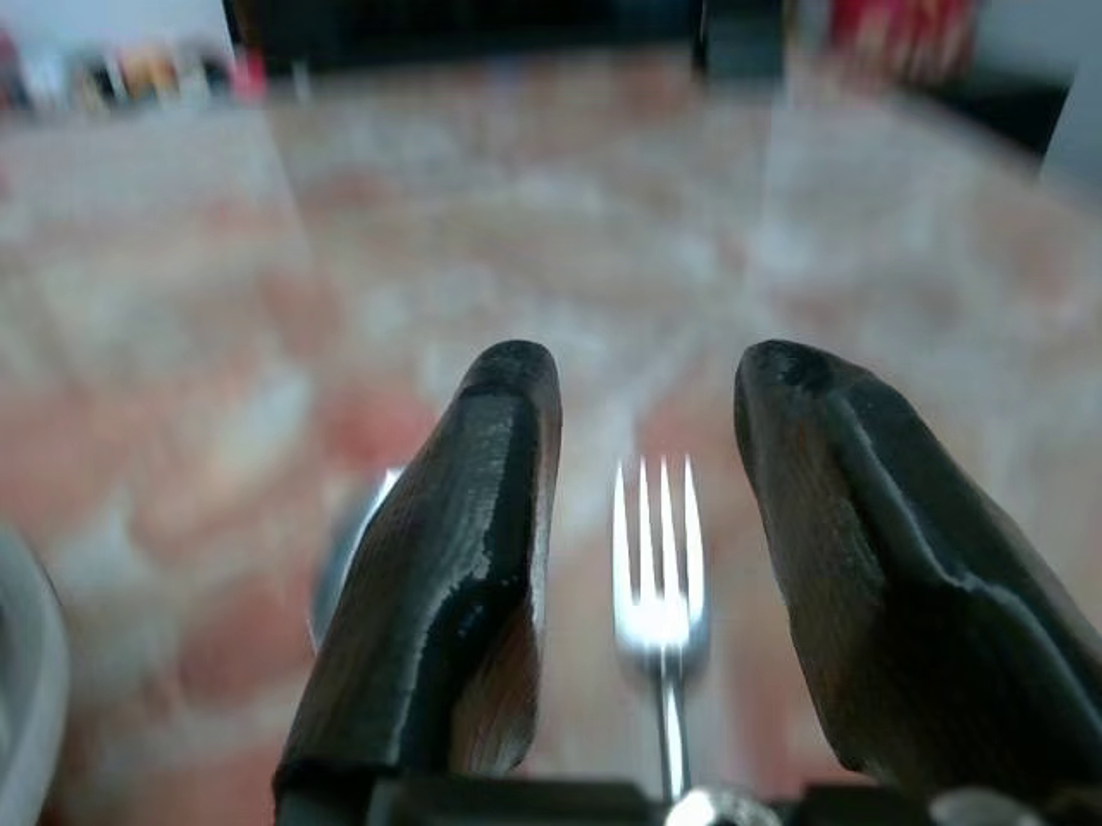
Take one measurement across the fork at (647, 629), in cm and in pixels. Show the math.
Real size ≈ 2.2 cm
Edges: (615, 631), (706, 627)
Size in pixels = √((706 − 615)² + (631 − 627)²) = 91 px
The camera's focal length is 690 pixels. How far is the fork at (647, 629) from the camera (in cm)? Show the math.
Distance = focal length × real size / size in pixels = 690 × 2.2 / 91 = 16.7 cm
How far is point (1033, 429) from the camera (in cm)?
21.8
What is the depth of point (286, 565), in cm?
19.9
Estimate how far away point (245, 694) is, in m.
0.167
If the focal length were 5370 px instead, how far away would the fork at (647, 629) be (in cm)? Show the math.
Distance = focal length × real size / size in pixels = 5370 × 2.2 / 91 = 129.8 cm
